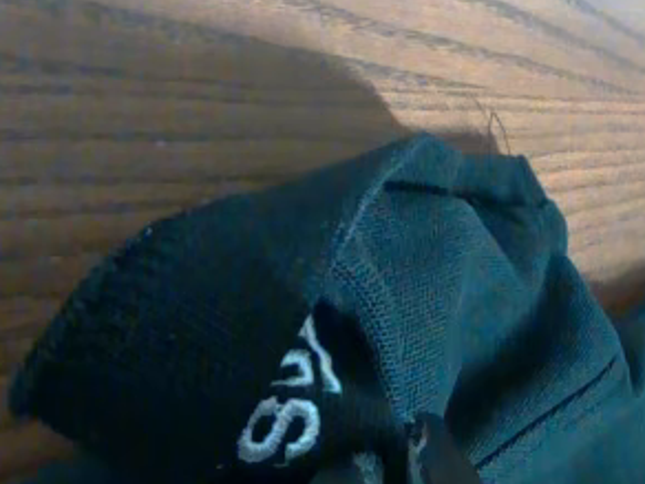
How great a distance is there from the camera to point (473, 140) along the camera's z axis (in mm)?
191

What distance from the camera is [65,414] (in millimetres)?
90

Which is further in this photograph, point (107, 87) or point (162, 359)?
point (107, 87)

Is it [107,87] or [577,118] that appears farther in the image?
[577,118]

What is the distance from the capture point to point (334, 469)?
0.08m

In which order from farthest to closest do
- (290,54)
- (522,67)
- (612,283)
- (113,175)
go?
(612,283), (522,67), (290,54), (113,175)

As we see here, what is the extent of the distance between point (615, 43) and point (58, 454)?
0.22 meters

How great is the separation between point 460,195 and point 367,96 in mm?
32

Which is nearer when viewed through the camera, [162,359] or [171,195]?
[162,359]

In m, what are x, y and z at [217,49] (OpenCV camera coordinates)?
(-0.020, -0.038, 0.141)

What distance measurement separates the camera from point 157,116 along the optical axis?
0.434ft

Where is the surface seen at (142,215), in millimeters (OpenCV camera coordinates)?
(-31, -5, 129)

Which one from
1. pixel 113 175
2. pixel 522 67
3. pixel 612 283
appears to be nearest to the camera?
pixel 113 175

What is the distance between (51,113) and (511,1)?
0.468 ft

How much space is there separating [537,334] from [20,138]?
0.12 meters

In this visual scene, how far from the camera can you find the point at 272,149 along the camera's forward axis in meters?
0.15

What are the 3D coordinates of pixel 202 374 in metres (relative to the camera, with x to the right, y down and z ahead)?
(-0.014, 0.015, 0.087)

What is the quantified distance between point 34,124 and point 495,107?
0.415 feet

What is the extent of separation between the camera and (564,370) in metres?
0.16

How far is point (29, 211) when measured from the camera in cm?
11.7

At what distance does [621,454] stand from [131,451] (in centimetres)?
17.4

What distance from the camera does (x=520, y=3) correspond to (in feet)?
0.69

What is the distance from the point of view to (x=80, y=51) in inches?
4.86
